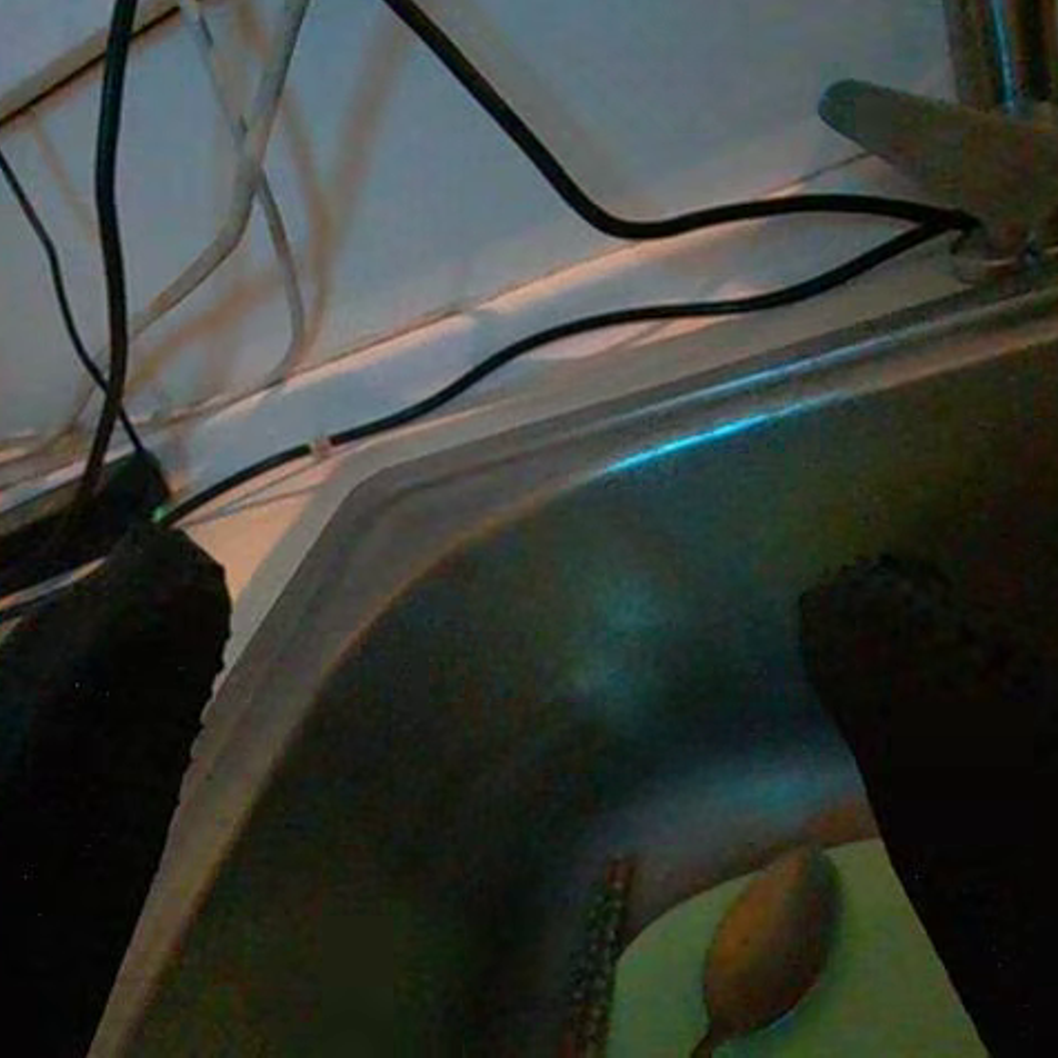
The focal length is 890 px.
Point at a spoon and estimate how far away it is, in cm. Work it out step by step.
Position in the image: (754, 950)
Endpoints: (716, 926), (819, 977)
Apparent size = √((819 − 716)² + (977 − 926)²) = 115 px
True size ≈ 3.7 cm
Depth = focal length × true size / apparent size = 890 × 3.7 / 115 = 28.6 cm
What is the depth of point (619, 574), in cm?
32.3
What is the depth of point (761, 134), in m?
0.343
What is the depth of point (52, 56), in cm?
37.4
